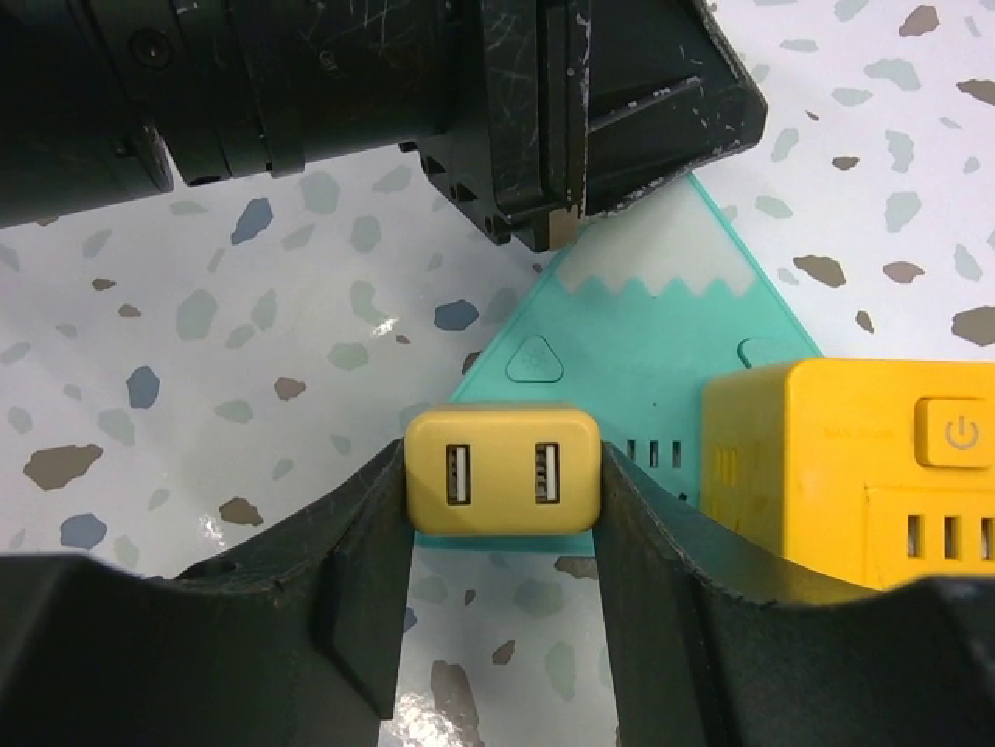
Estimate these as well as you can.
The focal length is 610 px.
Give me the width of the yellow plug located at 501,472, please. (in cm)
Answer: 2.8 cm
What's the range from the camera to the yellow plug located at 501,472, in cm?
Answer: 12.9 cm
How long is the yellow plug located at 501,472, in cm?
Answer: 4.1 cm
